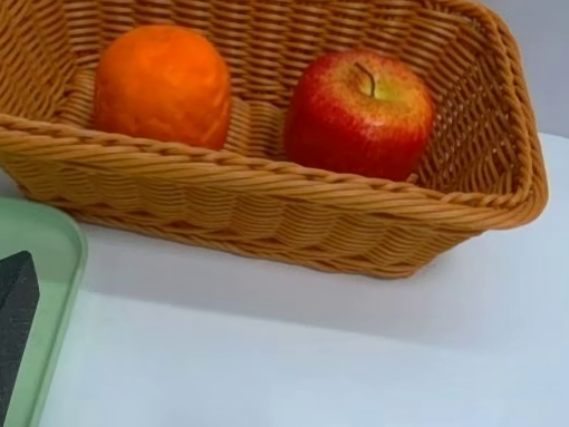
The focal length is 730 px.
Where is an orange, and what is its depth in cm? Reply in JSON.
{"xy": [160, 81], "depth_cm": 35.7}
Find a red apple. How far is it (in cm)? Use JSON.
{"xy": [363, 109], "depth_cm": 36.3}
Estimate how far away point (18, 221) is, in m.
0.382
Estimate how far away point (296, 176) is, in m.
0.314
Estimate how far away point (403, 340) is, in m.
0.379
